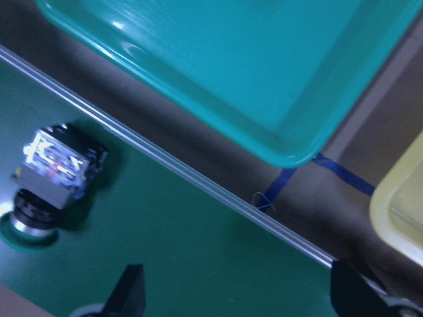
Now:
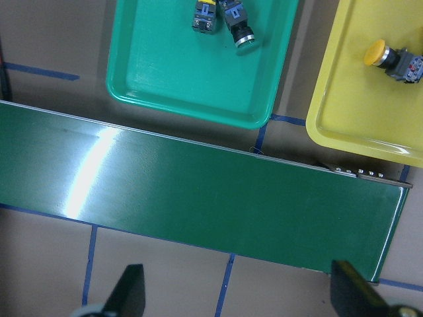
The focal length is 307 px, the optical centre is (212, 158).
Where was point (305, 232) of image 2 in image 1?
out of view
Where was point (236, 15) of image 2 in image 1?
out of view
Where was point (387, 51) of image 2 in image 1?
out of view
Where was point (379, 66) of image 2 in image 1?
out of view
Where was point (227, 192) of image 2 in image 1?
[185, 270]
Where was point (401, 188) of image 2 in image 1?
out of view
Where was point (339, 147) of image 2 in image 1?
[411, 254]
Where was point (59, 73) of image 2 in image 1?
out of view
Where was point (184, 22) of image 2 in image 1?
out of view
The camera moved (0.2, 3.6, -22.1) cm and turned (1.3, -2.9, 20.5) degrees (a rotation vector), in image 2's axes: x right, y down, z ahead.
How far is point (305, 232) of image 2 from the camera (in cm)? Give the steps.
Same point in image 1: out of view, so can't triangulate
Depth ≈ 44.3 cm
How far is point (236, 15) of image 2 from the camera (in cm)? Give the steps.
Same point in image 1: out of view, so can't triangulate
Depth ≈ 42.1 cm
